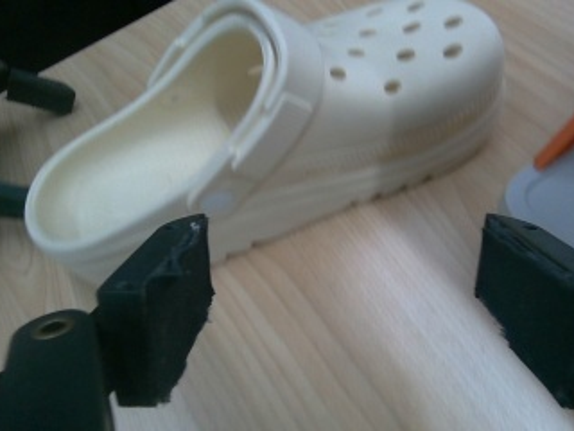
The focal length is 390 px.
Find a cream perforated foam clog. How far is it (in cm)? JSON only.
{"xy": [293, 117], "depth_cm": 14.9}
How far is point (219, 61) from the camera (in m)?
0.193
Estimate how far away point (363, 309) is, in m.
0.195
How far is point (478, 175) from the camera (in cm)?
22.0
